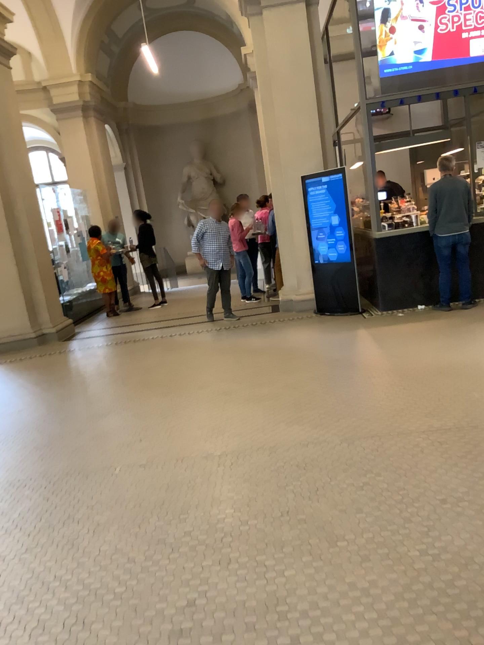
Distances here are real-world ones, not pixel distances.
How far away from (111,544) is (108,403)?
221 cm

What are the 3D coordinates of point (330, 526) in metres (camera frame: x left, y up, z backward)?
(-0.40, -0.93, -2.46)

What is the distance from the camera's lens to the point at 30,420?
4.49 m

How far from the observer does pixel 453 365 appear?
431 centimetres

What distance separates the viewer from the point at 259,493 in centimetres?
283

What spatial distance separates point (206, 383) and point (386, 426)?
6.15 ft

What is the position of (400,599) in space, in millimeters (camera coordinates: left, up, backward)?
(-572, -1012, -1966)

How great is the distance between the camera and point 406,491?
264cm

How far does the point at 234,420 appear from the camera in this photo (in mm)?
3885

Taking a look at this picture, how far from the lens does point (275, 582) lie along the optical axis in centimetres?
215

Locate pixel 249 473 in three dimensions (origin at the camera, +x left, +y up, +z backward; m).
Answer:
(-0.04, -0.87, -3.06)

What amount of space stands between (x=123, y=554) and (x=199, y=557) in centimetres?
37

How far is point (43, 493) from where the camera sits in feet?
10.4

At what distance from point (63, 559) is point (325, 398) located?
7.21 ft

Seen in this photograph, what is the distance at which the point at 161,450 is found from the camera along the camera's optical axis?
3545 millimetres

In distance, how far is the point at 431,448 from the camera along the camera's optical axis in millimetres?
3037

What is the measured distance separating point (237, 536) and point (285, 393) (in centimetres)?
190
